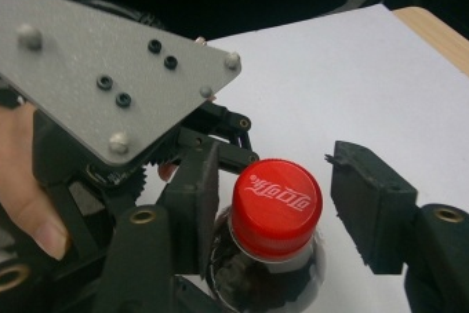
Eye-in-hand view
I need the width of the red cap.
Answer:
About 0.031 m
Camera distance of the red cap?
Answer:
About 0.104 m
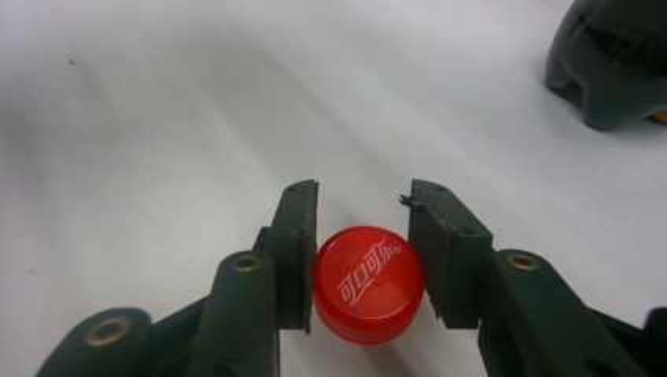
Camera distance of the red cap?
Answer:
About 0.072 m
